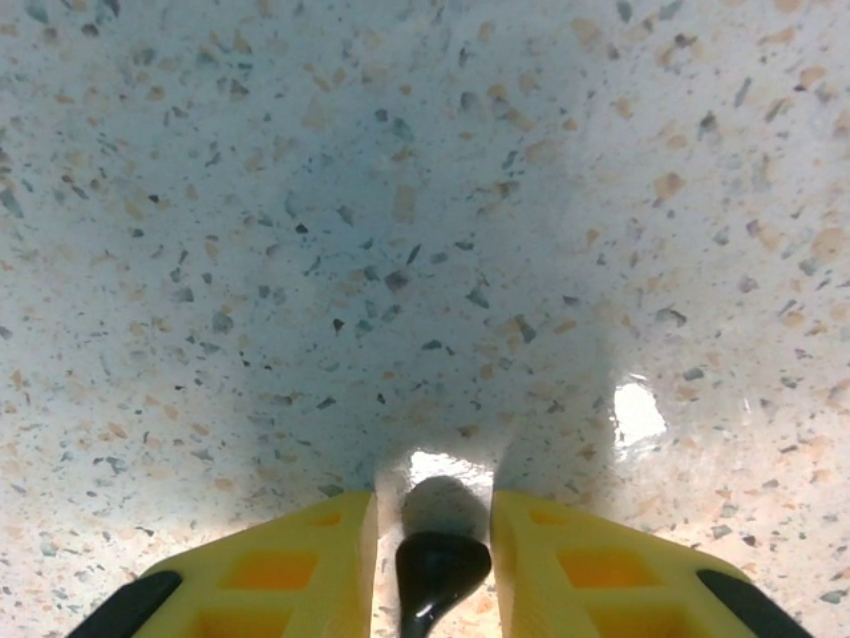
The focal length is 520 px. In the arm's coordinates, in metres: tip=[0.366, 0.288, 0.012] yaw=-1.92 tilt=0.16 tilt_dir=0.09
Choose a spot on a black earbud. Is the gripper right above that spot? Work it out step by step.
Black earbud: pixel (441, 574)
Going straight down, the gripper lands at: (434, 517)
Offset right in the picture ≈ 0.002 m
Offset up in the picture ≈ -0.003 m
Picture right, in the arm's axes = (cos(yaw), sin(yaw)) = (cos(-1.92), sin(-1.92)) = (-0.342, -0.940)
Picture up, in the arm's axes = (-sin(yaw), cos(yaw)) = (0.940, -0.342)
Move = offset right * picture right + offset up * picture up = 0.002 * (-0.342, -0.940) + (-0.003) * (0.940, -0.342) = (-0.004, -0.001) m
Goal = tip + move = (0.366, 0.288) + (-0.004, -0.001) = (0.362, 0.287) m
Length of the move = sqrt((-0.004)^2 + (-0.001)^2) = 0.004 m
Lined up (within 0.02 m)? 0.004 < 0.02, so yes
